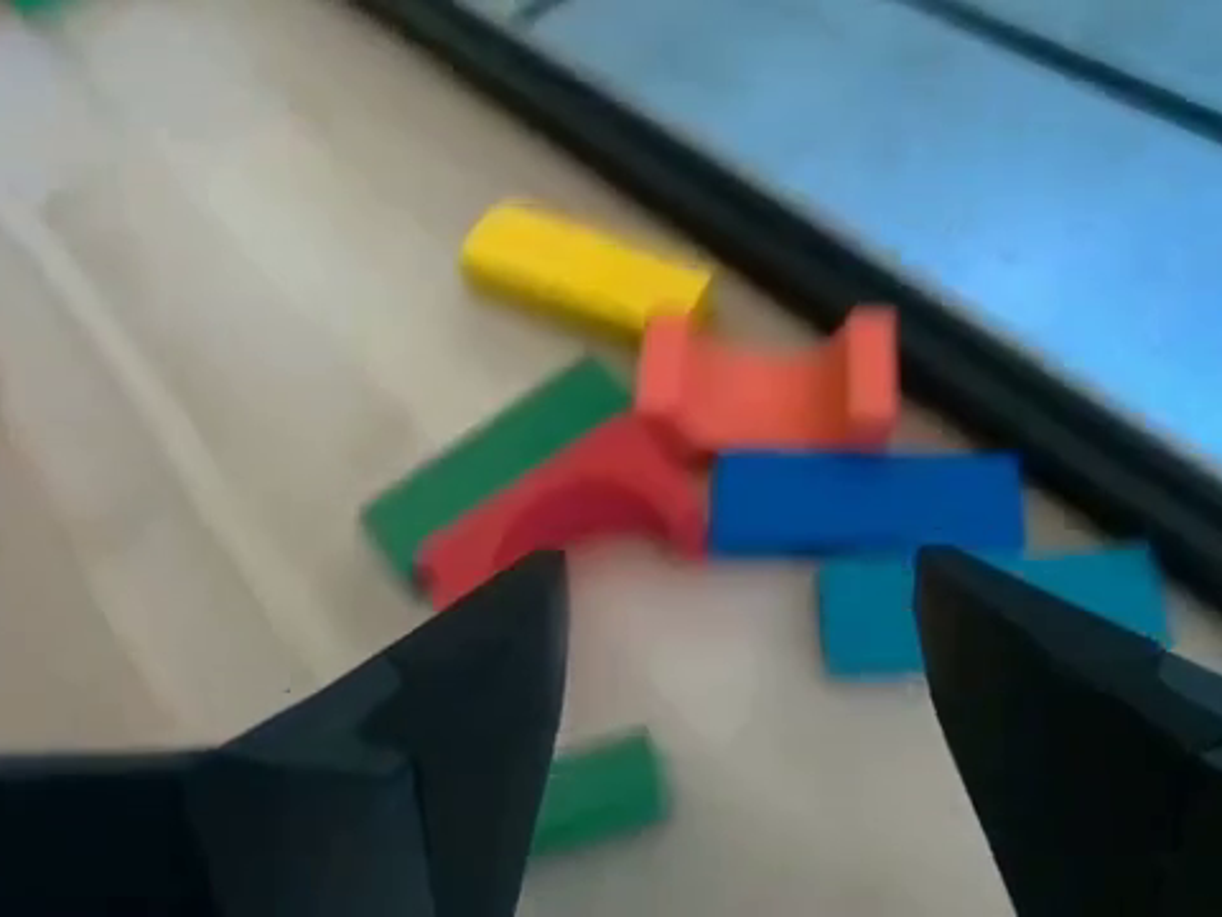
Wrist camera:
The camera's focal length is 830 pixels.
**Which of the yellow bar at (x=584, y=268) or the blue bar at (x=864, y=497) would a right-to-left scan of the image pass over first?
A) the yellow bar
B) the blue bar**
B

**One person says the yellow bar at (x=584, y=268) is left of the orange arch in the camera view; another says right. Which word did the mistaken person use: right or left?
A) left
B) right**
B

**With y pointing up, when moving the mouse from the yellow bar at (x=584, y=268) to the blue bar at (x=864, y=497), is the vertical offset negative or positive?
A) negative
B) positive**
A

**With pixel rows counted downward from the top edge, which has the larger row number, the yellow bar at (x=584, y=268) or the blue bar at (x=864, y=497)?
A) the blue bar
B) the yellow bar**
A

**To drop the blue bar at (x=864, y=497) out of the shot soonest, which way should the camera pan, left or right?
A) left
B) right**
A

